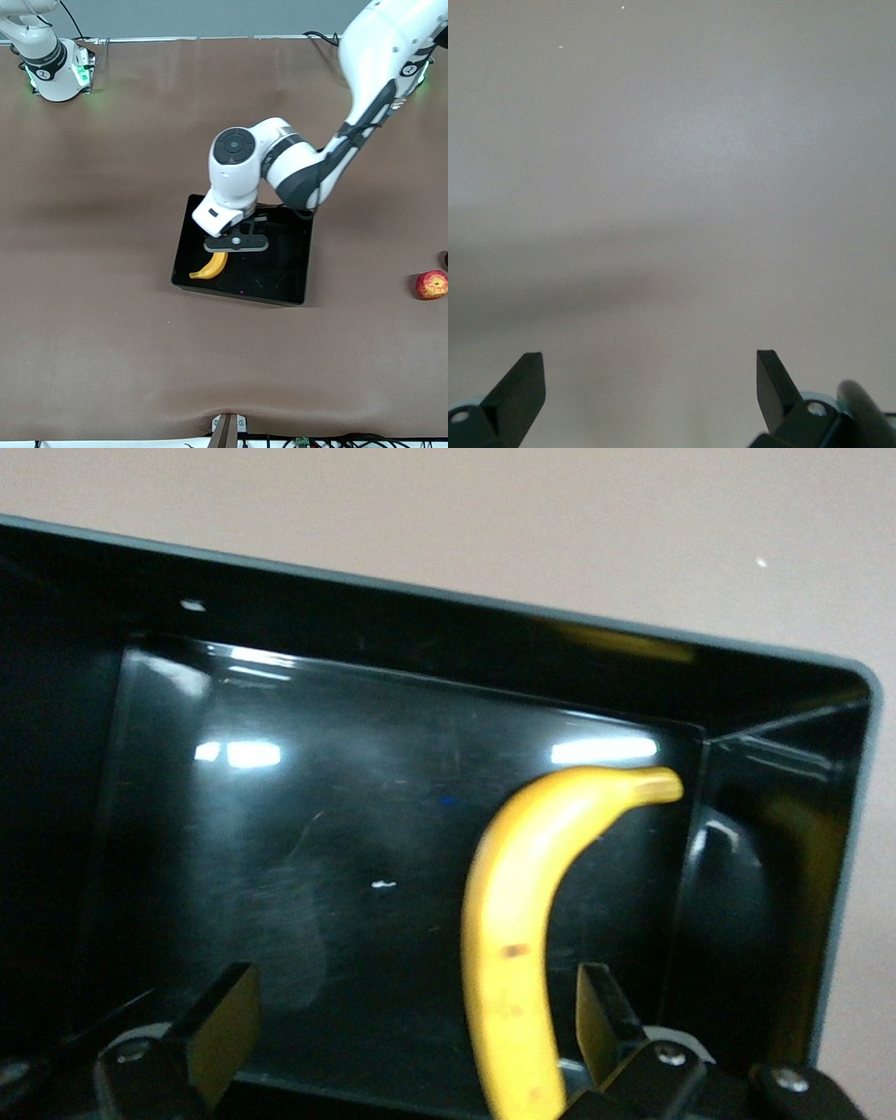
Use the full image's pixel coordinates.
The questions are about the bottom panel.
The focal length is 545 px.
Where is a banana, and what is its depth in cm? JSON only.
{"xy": [520, 938], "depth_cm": 23.5}
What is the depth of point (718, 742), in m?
0.269
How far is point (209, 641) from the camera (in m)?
0.278
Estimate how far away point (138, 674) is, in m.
0.277
